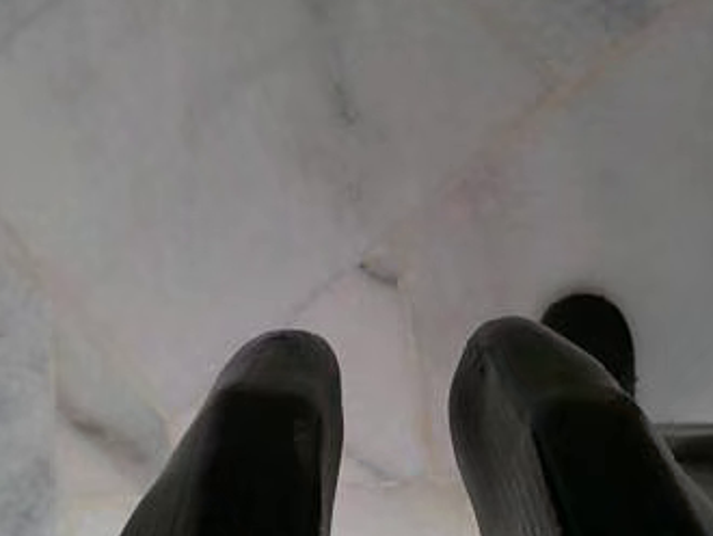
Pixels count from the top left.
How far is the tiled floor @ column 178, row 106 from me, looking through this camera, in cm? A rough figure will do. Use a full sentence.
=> The estimated depth of the tiled floor @ column 178, row 106 from the camera is 70 centimetres.
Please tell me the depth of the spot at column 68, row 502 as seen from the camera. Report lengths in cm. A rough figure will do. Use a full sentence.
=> The estimated depth of the spot at column 68, row 502 from the camera is 71 centimetres.
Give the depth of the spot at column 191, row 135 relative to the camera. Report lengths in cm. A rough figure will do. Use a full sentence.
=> Seen from the camera, the spot at column 191, row 135 lies at a depth of 69 centimetres.
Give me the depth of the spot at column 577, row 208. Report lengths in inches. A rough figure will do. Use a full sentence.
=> The distance between the lens and the spot at column 577, row 208 is 26 inches.
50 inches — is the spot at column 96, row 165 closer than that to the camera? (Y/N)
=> Y
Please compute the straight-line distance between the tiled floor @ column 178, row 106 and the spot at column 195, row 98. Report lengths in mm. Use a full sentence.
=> The straight-line distance between the tiled floor @ column 178, row 106 and the spot at column 195, row 98 is 16 millimetres.
